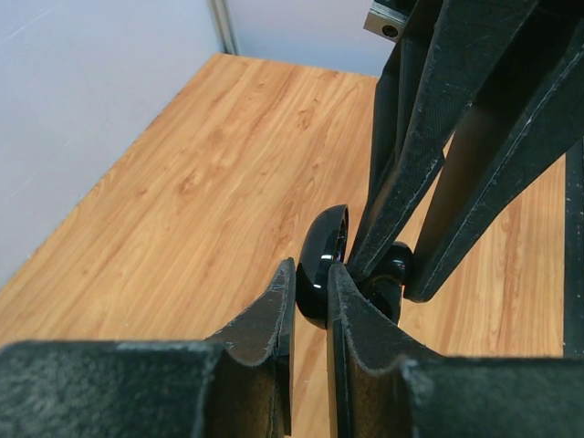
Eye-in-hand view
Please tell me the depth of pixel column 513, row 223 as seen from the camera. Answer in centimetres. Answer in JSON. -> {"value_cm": 52.9}
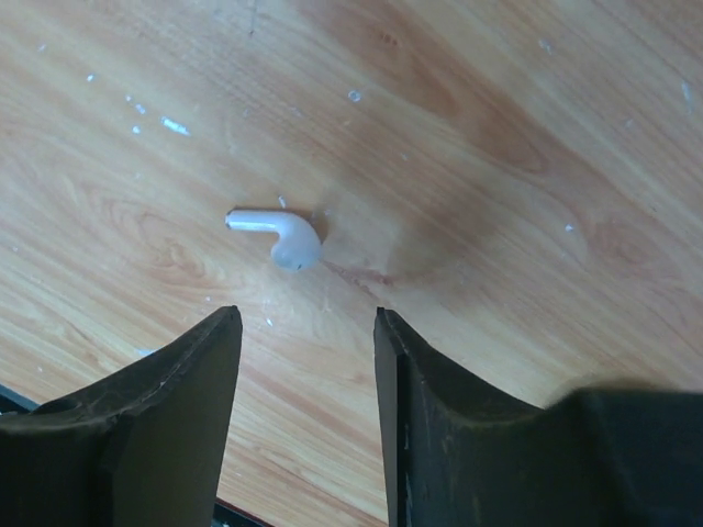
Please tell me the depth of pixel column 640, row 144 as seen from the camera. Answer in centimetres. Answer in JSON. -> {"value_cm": 11.7}
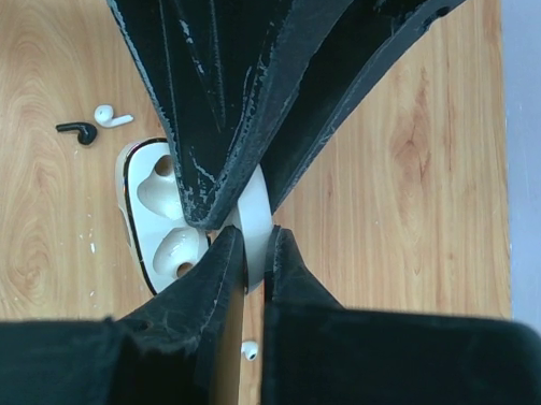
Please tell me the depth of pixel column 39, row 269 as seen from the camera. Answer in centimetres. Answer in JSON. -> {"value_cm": 37.2}
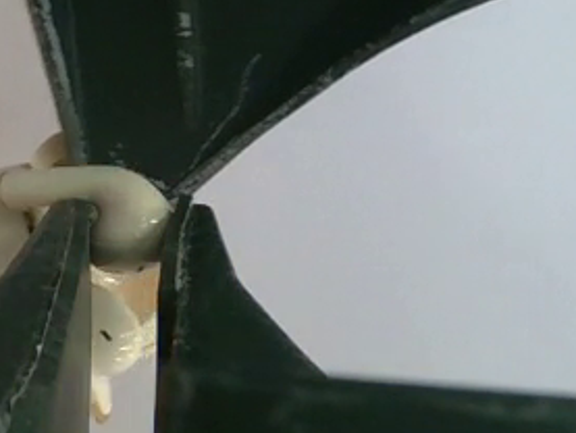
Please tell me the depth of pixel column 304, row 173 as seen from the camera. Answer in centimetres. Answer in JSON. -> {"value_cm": 62.7}
